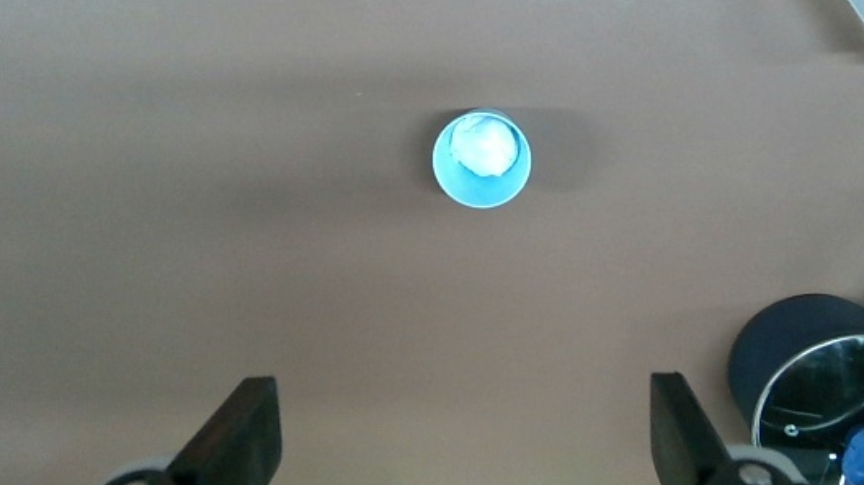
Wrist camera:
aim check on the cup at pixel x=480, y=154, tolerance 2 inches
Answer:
Yes.
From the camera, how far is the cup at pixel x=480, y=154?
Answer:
21.8 inches.
